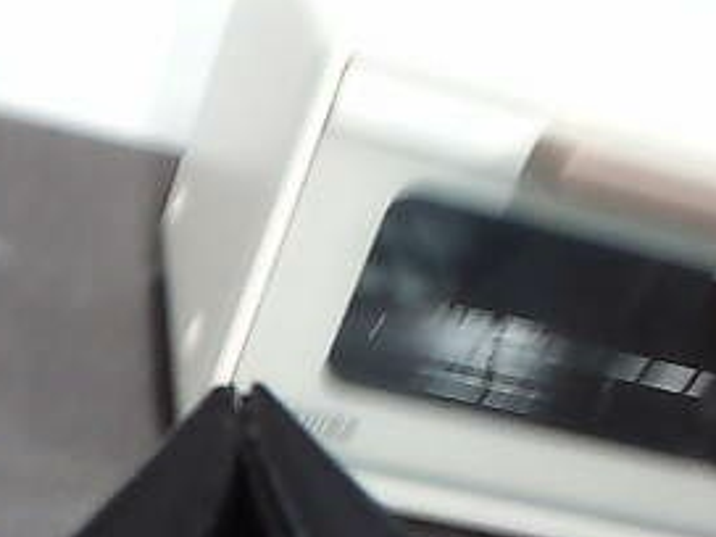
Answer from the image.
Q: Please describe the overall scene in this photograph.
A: The photograph shows a white, box-like appliance at a tilted angle, with a dark, rounded-corner panel on its front that reflects light. A grey surface is visible on the left, the upper part of the image is very bright, and dark gripper fingers extend into view from the bottom. Much of the image is blurred, so fine details are difficult to make out.
Q: How far is the spot seen at [709, 196] from where the picture was taken? Tell me briefly.
A: Around 43.2 cm.
Q: How far does the oven seen at [617, 314] lie from the point of view of this shot? Tell me briefly.
A: Approximately 47.3 cm.
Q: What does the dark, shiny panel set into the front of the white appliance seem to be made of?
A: It seems to be made of dark glass or a similarly glossy material.
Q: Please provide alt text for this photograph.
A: A blurry, tilted view of a white box-like appliance with a dark reflective front panel, with dark gripper fingers at the bottom edge.
